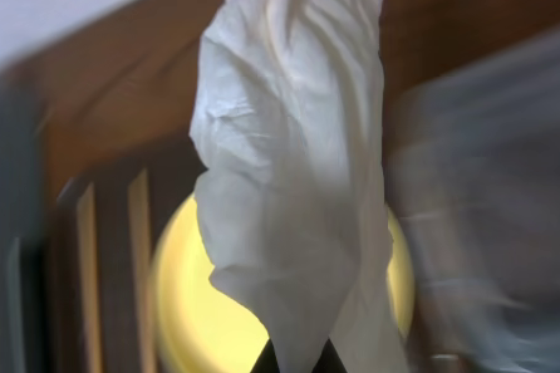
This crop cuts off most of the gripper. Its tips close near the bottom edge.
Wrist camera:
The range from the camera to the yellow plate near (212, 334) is 30.6 cm.
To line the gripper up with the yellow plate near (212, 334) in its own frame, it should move 6.2 cm to the left and 13.4 cm down.
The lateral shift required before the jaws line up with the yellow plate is 6.2 cm to the left.
